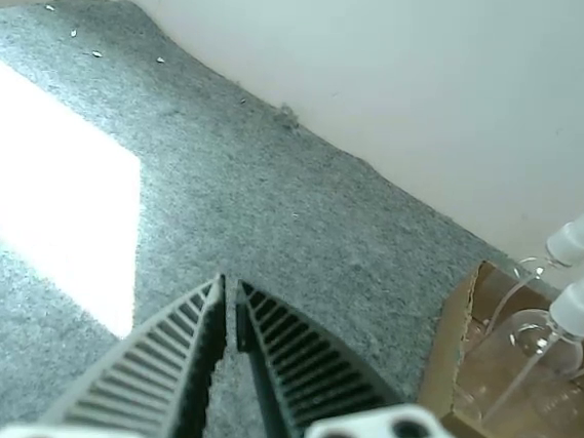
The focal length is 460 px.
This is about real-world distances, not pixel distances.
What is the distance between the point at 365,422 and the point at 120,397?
4.4 centimetres

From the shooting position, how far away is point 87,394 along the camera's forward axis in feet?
0.279

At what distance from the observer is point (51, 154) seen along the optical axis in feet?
1.125

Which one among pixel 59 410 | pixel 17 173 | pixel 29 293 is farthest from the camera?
pixel 17 173

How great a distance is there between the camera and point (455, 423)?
0.848 ft

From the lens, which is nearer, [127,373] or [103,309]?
[127,373]

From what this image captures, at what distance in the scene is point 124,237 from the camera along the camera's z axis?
12.23 inches

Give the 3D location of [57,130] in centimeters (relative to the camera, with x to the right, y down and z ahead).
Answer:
(-18.6, -7.0, 36.4)

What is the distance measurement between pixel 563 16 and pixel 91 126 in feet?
1.347

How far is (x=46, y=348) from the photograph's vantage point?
0.240m

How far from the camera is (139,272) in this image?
11.63 inches

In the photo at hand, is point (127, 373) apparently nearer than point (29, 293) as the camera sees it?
Yes

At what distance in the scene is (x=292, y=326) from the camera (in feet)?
0.347

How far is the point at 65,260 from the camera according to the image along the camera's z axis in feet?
0.926

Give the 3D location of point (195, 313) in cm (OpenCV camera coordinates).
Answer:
(-2.3, 2.3, 11.1)

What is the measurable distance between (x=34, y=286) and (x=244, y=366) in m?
0.129

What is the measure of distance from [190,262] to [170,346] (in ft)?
0.731
